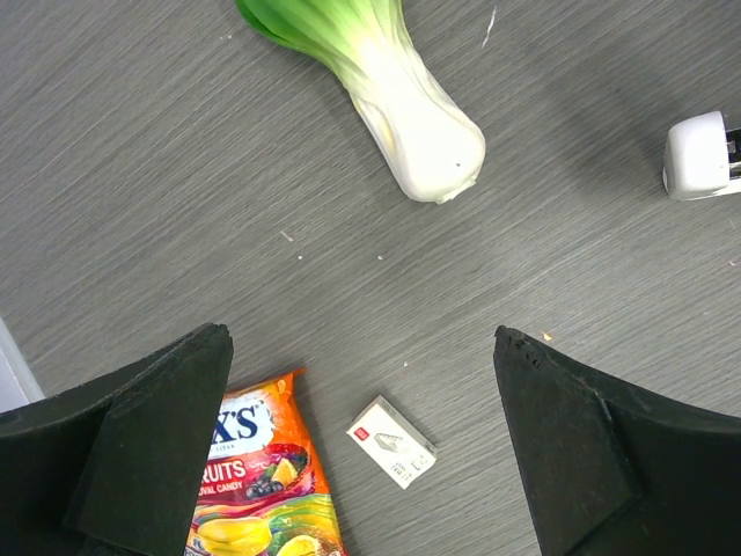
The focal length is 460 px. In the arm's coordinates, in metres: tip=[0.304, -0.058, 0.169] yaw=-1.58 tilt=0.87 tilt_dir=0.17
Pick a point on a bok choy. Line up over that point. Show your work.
Bok choy: at (433, 147)
Where the gripper would land: (412, 302)
Error right in the image ~ 0.017 m
Error up in the image ~ 0.086 m
Image right, in the arm's axes = (cos(yaw), sin(yaw)) = (cos(-1.58), sin(-1.58)) = (-0.009, -1.000)
Image up, in the arm's axes = (-sin(yaw), cos(yaw)) = (1.000, -0.009)
Move = error right * image right + error up * image up = 0.017 * (-0.009, -1.000) + 0.086 * (1.000, -0.009) = (0.086, -0.018) m
New position = tip + move = (0.304, -0.058) + (0.086, -0.018) = (0.390, -0.076) m
Length of the move = sqrt(0.086**2 + (-0.018)**2) = 0.088 m
Lined up before the move (within 0.02 m)? 0.088 >= 0.02, so no
